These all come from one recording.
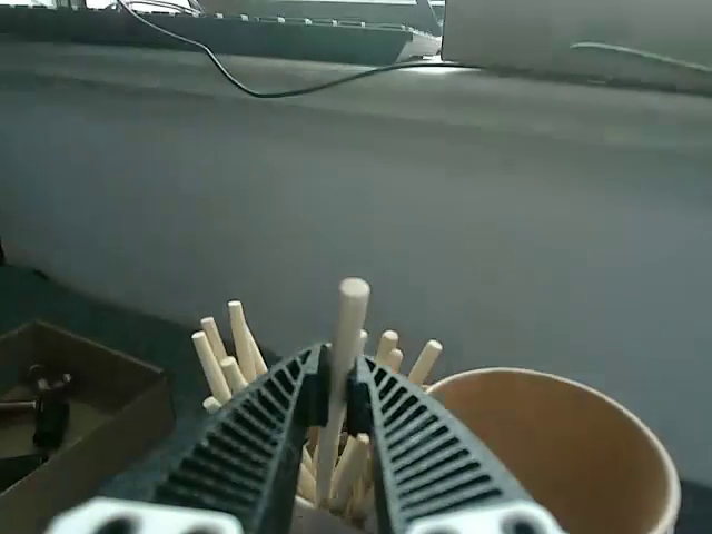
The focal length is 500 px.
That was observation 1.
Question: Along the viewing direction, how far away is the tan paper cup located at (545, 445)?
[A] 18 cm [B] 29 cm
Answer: A

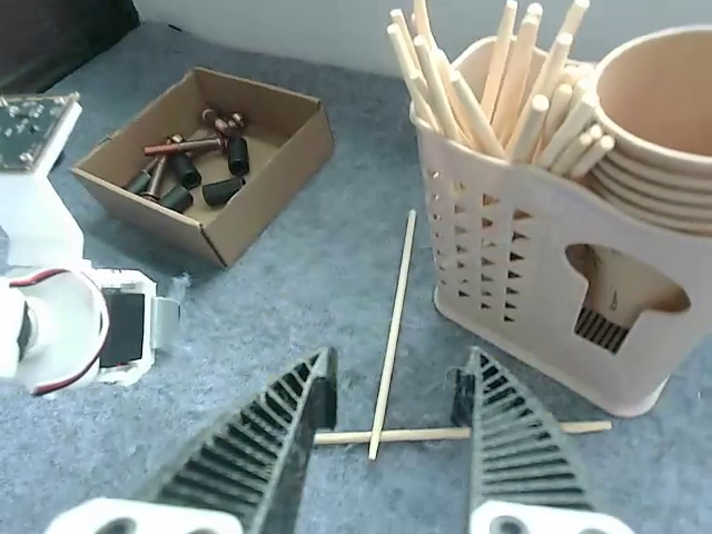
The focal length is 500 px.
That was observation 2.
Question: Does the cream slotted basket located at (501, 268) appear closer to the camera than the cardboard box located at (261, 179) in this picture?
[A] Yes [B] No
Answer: A

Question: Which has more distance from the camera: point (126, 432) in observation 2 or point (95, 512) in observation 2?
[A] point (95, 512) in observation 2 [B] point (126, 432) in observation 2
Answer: B

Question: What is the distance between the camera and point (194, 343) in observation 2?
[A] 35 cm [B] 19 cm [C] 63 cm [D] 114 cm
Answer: A

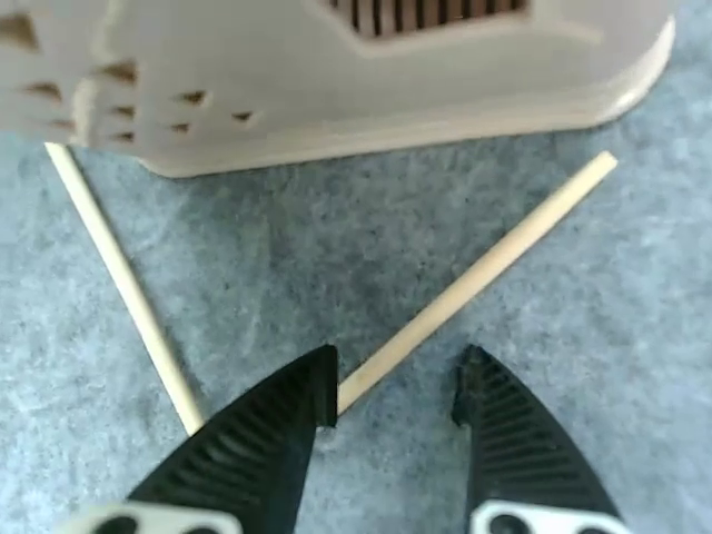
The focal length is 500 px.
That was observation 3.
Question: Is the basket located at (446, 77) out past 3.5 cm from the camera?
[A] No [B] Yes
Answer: B

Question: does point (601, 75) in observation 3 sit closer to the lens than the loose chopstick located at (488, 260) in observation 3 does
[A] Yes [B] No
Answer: A

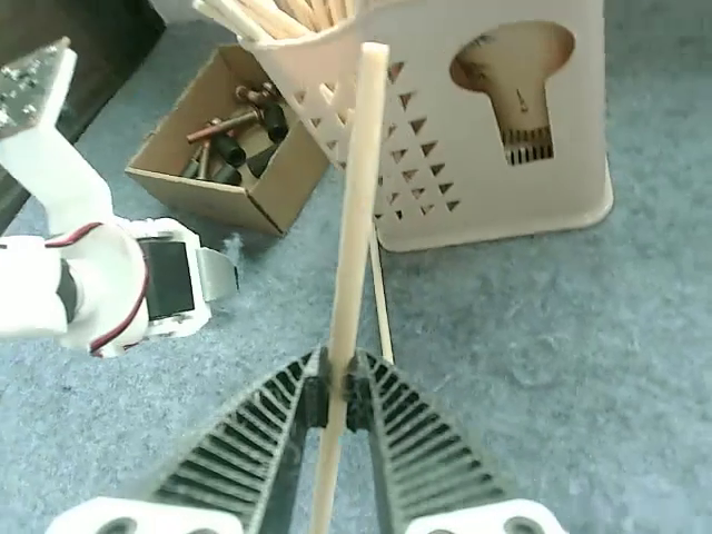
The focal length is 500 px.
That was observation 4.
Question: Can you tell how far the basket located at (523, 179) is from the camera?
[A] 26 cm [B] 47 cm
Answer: A

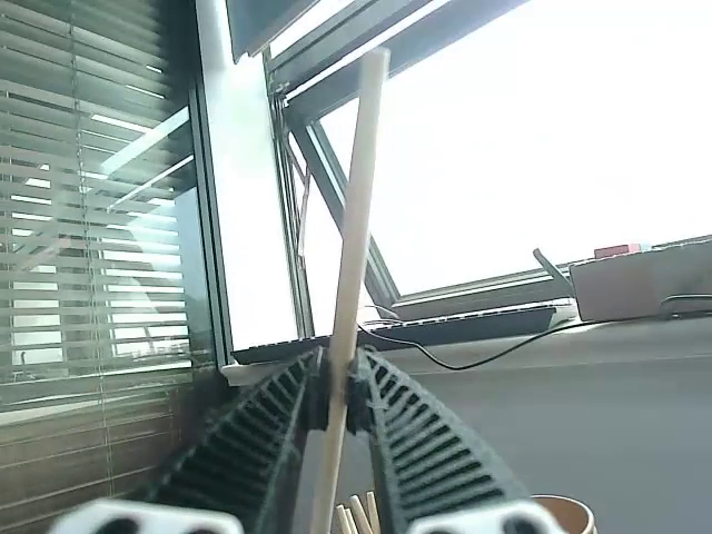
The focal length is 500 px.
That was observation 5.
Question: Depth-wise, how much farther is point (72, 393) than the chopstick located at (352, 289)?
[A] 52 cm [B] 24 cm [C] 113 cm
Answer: A

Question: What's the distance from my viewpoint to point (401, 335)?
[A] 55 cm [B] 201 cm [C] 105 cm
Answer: A

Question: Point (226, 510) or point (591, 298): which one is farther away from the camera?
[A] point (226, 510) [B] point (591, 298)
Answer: B

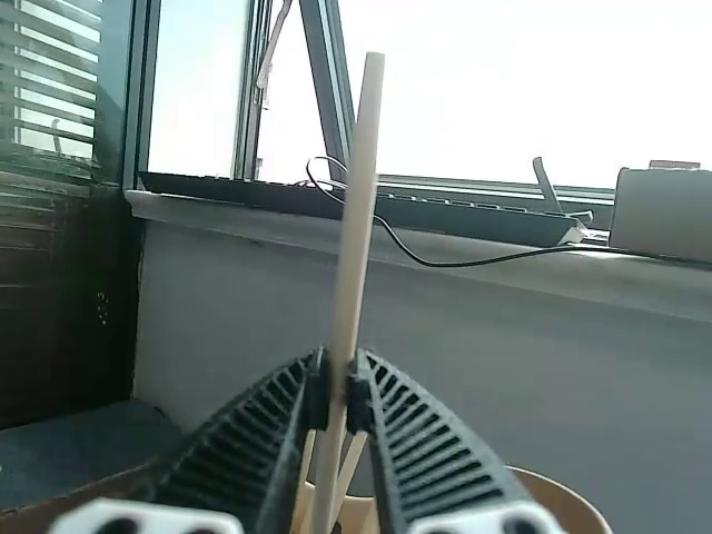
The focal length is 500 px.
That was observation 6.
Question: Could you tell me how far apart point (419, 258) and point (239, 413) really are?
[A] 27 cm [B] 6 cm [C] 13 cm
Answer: A

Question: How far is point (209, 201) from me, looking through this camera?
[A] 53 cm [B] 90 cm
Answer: A

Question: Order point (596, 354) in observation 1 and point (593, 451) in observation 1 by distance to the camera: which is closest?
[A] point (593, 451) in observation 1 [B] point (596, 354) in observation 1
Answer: A

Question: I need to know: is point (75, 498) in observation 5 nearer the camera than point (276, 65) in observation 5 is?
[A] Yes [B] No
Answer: A

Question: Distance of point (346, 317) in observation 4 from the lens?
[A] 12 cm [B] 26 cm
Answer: A

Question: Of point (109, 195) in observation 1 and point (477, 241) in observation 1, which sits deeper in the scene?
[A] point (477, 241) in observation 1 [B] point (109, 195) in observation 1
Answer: B

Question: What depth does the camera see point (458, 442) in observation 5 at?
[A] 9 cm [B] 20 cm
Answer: A

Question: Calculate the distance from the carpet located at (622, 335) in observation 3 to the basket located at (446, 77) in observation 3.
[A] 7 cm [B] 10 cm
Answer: A

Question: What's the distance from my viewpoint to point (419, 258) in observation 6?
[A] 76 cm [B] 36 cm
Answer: B

